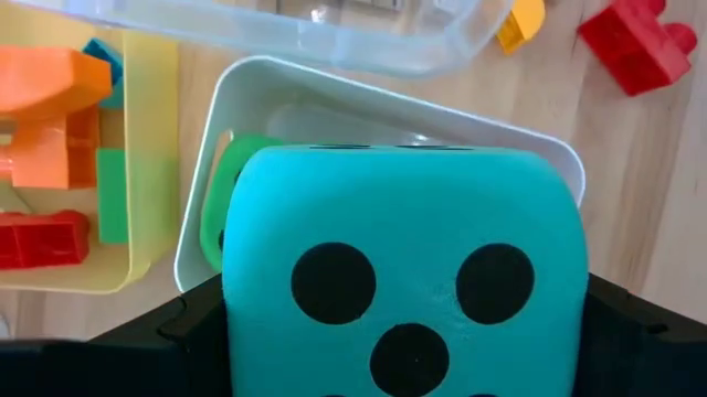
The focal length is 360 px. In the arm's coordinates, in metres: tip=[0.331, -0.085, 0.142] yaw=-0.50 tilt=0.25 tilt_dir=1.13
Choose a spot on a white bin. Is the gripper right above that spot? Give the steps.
White bin: at (387, 102)
Where the gripper would land: (389, 263)
Gap right in the picture ≈ 0.005 m
Gap up in the picture ≈ 0.064 m
Picture right, in the arm's axes = (cos(yaw), sin(yaw)) = (cos(-0.50), sin(-0.50)) = (0.878, -0.479)
Picture up, in the arm's axes = (-sin(yaw), cos(yaw)) = (0.479, 0.878)
Move = gap right × picture right + gap up × picture up = 0.005 × (0.878, -0.479) + 0.064 × (0.479, 0.878) = (0.035, 0.054) m
New position = tip + move = (0.331, -0.085) + (0.035, 0.054) = (0.366, -0.031) m
Distance to move = √(0.035² + 0.054²) = 0.064 m
Lined up (within 0.02 m)? 0.064 ≥ 0.02, so no
